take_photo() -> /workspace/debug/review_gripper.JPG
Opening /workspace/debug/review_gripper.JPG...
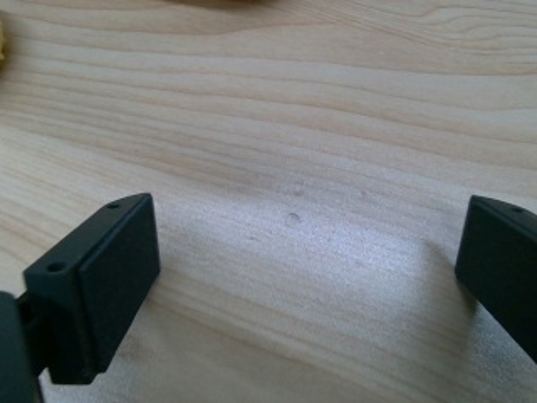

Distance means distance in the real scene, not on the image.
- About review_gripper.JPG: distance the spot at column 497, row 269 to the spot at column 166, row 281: 80 millimetres
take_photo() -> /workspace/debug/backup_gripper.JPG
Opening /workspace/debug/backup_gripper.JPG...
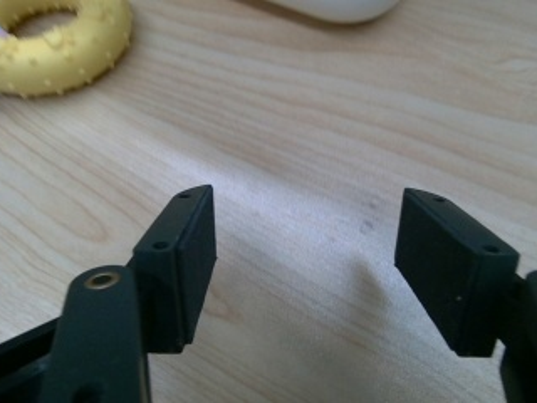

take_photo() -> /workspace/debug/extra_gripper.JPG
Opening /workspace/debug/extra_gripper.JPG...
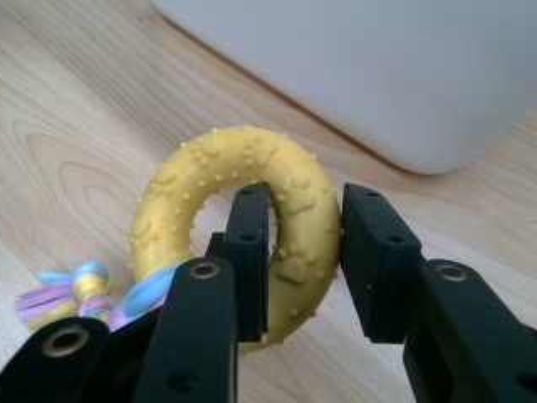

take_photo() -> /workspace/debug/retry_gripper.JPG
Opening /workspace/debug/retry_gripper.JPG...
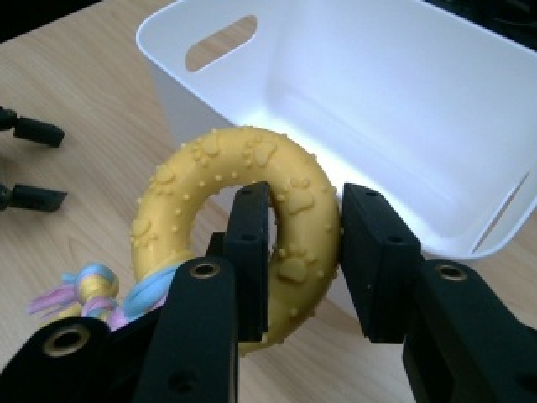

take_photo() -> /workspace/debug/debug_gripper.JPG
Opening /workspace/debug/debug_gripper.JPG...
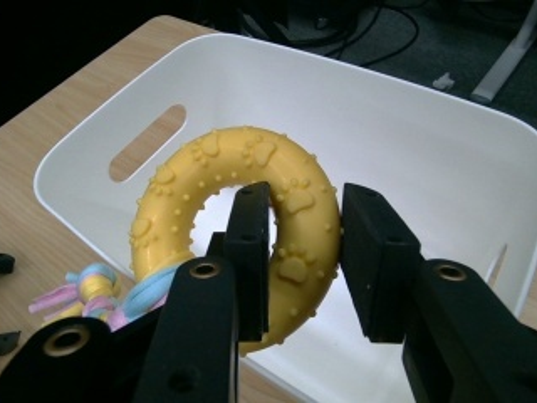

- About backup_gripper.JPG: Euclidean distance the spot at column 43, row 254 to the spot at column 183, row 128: 64 millimetres
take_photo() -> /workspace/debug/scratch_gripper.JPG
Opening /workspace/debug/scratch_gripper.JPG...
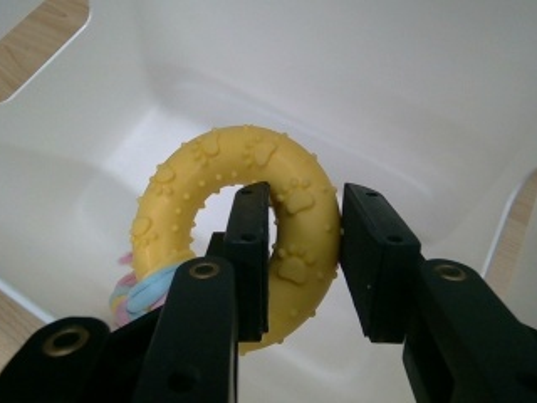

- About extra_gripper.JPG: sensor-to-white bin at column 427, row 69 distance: 136 millimetres
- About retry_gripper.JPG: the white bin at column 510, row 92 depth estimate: 254 millimetres
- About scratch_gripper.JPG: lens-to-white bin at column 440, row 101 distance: 196 millimetres
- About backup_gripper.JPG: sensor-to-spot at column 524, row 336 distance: 62 millimetres
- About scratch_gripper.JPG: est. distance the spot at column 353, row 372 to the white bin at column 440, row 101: 162 millimetres
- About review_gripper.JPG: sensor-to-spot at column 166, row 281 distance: 99 millimetres
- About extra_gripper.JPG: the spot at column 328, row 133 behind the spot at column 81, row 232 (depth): 34 millimetres
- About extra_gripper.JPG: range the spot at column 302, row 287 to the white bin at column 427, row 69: 98 millimetres
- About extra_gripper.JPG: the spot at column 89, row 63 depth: 236 millimetres
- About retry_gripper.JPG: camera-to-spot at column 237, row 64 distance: 343 millimetres
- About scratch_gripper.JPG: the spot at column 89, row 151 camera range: 269 millimetres
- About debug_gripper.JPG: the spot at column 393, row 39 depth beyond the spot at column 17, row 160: 1056 millimetres
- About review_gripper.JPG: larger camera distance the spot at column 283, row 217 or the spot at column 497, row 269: the spot at column 283, row 217
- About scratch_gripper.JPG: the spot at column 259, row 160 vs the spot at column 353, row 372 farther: the spot at column 353, row 372
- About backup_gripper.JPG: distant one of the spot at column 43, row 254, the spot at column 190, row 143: the spot at column 190, row 143
